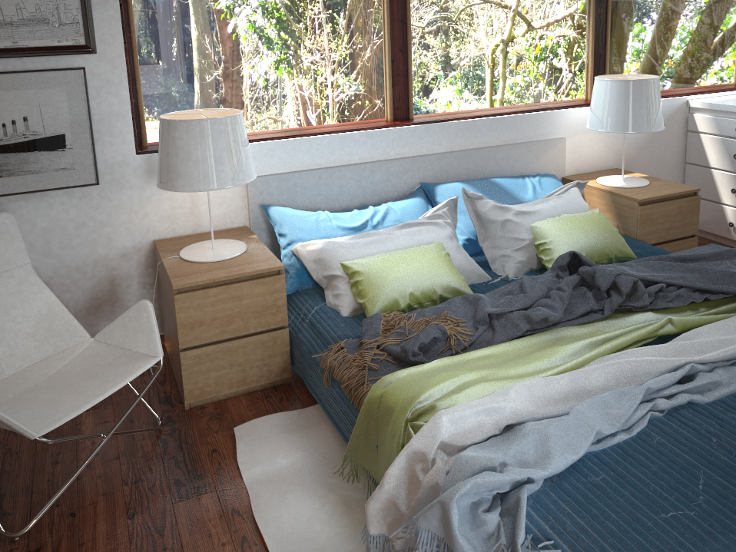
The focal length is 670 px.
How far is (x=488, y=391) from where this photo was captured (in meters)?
2.00

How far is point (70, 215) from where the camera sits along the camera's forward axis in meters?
2.89

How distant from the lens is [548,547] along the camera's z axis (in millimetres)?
1590

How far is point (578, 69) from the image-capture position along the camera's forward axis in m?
3.89

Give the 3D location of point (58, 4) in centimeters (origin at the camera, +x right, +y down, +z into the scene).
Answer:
(-124, -108, 256)

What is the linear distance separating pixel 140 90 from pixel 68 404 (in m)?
1.43

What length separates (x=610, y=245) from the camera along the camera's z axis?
120 inches

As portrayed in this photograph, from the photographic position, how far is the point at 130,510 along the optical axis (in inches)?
87.3

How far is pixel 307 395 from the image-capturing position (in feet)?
9.13

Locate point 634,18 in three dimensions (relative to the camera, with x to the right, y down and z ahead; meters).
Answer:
(1.65, -1.58, 3.94)

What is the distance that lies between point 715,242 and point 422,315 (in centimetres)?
265

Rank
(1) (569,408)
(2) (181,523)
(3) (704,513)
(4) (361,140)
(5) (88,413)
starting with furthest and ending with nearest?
(4) (361,140) → (5) (88,413) → (2) (181,523) → (1) (569,408) → (3) (704,513)

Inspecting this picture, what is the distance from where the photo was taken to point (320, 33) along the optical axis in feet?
10.5

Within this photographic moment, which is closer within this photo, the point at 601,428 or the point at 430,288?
the point at 601,428

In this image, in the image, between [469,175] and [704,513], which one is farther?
[469,175]

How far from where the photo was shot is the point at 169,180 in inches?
102

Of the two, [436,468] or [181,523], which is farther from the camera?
[181,523]

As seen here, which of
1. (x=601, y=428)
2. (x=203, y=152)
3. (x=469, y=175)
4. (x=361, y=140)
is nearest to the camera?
(x=601, y=428)

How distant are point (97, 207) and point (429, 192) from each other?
1.58m

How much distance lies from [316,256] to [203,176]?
24.3 inches

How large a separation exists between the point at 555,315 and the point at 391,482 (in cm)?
90

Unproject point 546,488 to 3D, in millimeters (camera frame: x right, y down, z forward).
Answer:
(440, 514, 1758)

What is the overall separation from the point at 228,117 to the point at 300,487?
135 cm
